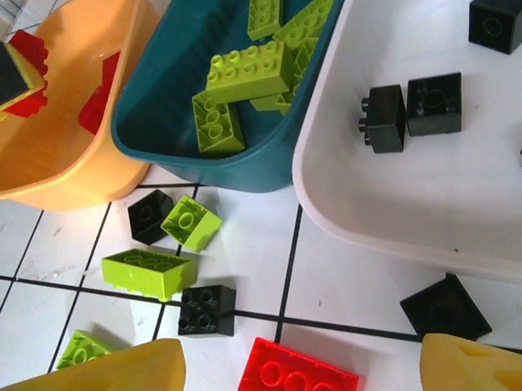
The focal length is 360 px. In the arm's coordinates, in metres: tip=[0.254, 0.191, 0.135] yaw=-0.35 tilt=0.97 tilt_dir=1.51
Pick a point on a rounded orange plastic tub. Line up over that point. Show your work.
Rounded orange plastic tub: pixel (46, 157)
Going straight down, the gripper lands at: (387, 377)
Error right in the image ≈ -0.330 m
Error up in the image ≈ 0.225 m
Image right, in the arm's axes = (cos(yaw), sin(yaw)) = (cos(-0.35), sin(-0.35)) = (0.939, -0.343)
Image up, in the arm's axes = (-sin(yaw), cos(yaw)) = (0.343, 0.939)
Move = error right · image right + error up · image up = -0.330 · (0.939, -0.343) + 0.225 · (0.343, 0.939) = (-0.233, 0.324) m
New position = tip + move = (0.254, 0.191) + (-0.233, 0.324) = (0.021, 0.515) m
Distance to move = √((-0.233)² + 0.324²) = 0.399 m
Lined up before moving (within 0.02 m)? 0.399 ≥ 0.02, so no
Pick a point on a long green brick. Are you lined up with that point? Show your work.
Long green brick: pixel (254, 72)
Going straight down, the gripper lands at: (387, 377)
Error right in the image ≈ -0.060 m
Error up in the image ≈ 0.203 m
Image right, in the arm's axes = (cos(yaw), sin(yaw)) = (cos(-0.35), sin(-0.35)) = (0.939, -0.343)
Image up, in the arm's axes = (-sin(yaw), cos(yaw)) = (0.343, 0.939)
Move = error right · image right + error up · image up = -0.060 · (0.939, -0.343) + 0.203 · (0.343, 0.939) = (0.013, 0.211) m
New position = tip + move = (0.254, 0.191) + (0.013, 0.211) = (0.267, 0.402) m
Distance to move = √(0.013² + 0.211²) = 0.211 m
Lined up (within 0.02 m)? 0.211 ≥ 0.02, so no
